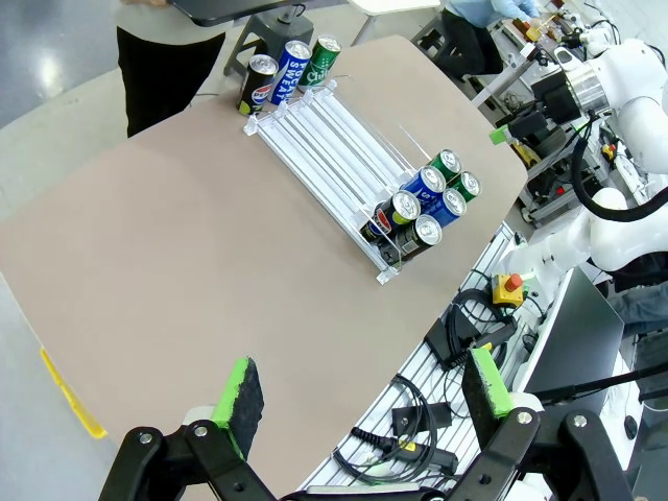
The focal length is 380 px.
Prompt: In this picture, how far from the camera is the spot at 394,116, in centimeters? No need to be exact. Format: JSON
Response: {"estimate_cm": 85}

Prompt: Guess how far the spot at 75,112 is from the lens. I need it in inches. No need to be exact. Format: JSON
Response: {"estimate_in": 55}

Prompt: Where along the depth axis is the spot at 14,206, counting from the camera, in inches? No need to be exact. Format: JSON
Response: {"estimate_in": 45}

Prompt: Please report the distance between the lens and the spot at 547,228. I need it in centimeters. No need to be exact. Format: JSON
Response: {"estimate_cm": 227}

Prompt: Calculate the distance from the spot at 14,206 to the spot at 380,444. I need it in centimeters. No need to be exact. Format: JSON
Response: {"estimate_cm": 160}

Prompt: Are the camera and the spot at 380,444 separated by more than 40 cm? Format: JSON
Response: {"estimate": true}

